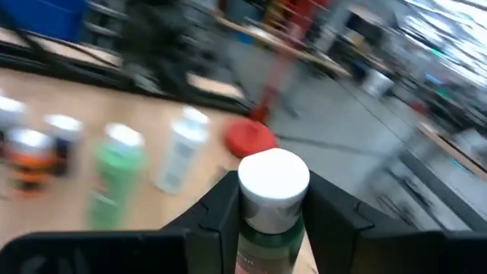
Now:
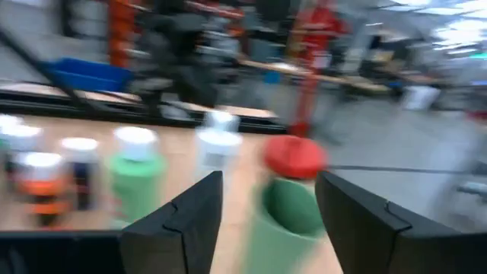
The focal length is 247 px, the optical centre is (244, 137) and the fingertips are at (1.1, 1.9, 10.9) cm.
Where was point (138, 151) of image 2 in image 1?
[126, 150]
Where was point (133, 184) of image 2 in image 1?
[118, 173]
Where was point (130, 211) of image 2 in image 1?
[113, 191]
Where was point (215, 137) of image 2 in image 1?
[187, 131]
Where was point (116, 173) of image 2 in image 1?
[105, 163]
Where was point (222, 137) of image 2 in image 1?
[193, 131]
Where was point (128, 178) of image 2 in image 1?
[115, 169]
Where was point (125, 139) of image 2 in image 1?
[116, 139]
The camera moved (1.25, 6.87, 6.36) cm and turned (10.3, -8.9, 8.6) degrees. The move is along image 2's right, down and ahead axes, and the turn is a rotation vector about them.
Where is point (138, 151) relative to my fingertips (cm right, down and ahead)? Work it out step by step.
Match in image 1: (126, 150)
Lens distortion: small
Without the rotation = (126, 150) rotated by (-10.3, 8.9, -8.6) degrees = (174, 208)
Parallax in y = 208 - 151 = 57 px
Pixels from centre = 208 - 137 = 71 px
Depth = (focal length * move down - pixels from centre * move ahead) / parallax = (247 * 6.87 - 71 * 6.36) / 57 = (1696.89 - 451.56) / 57 = 1245.33 / 57 = 21.8 cm
Right of the camera = (x - centre x) * depth / focal length = (138 - 244) * 21.8 / 247 = -9.4 cm
Down from the camera = (y - centre y) * depth / focal length = (151 - 137) * 21.8 / 247 = 1.2 cm
Offset = (right, down, depth) - fingertips = (-9.4, 1.2, 21.8) - (1.1, 1.9, 10.9) = (-10.5, -0.7, 10.9) cm
Between the fingers? no
